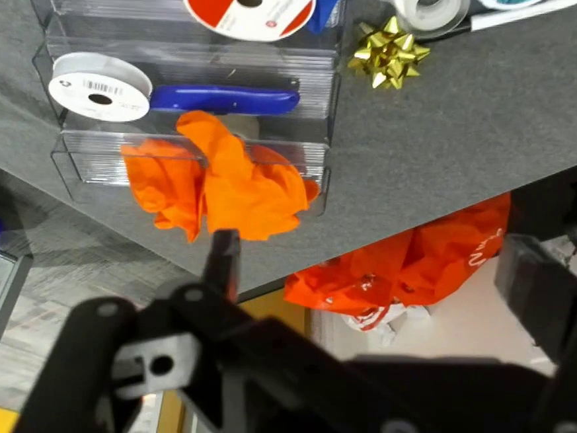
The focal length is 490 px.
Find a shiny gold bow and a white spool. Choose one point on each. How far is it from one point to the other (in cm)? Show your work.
Shiny gold bow: pixel (386, 57), depth ≈ 42.4 cm
White spool: pixel (99, 86), depth ≈ 39.9 cm
Gap across the image ≈ 24.3 cm
Depth gap = 42.4 − 39.9 = 2.5 cm
Straight-line distance = √(gap across the image² + depth gap²) = √(24.3² + 2.5²) = 24.4 cm
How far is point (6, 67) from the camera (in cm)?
47.8
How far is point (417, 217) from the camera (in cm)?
64.6
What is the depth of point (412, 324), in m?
1.904
